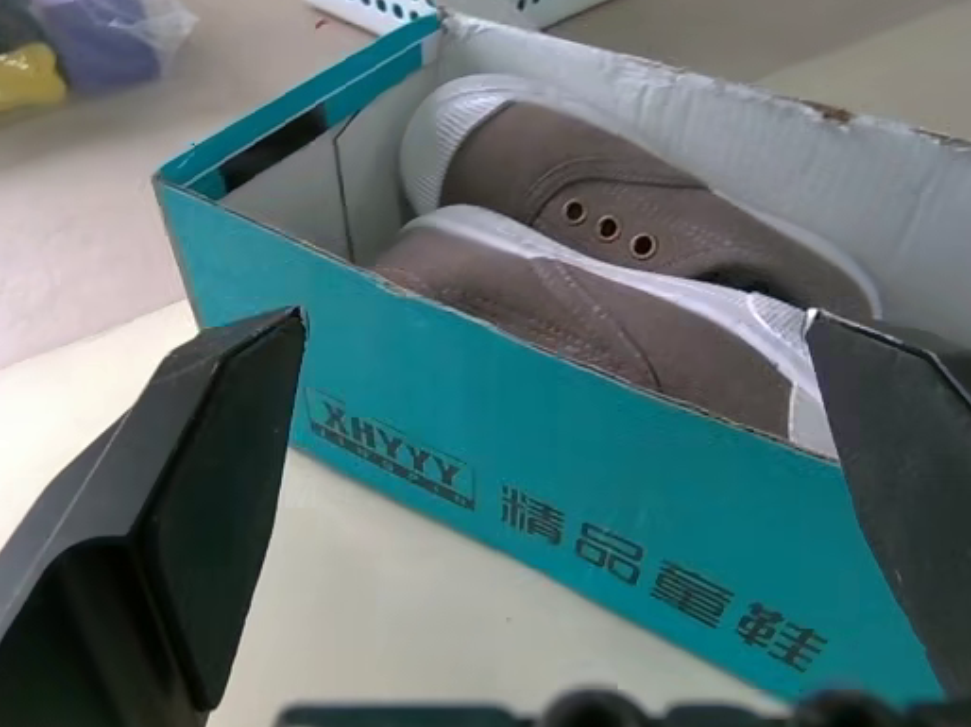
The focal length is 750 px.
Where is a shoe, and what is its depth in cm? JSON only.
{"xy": [511, 146], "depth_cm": 23.2}
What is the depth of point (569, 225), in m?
0.222
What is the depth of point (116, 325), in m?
0.266
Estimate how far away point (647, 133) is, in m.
0.245
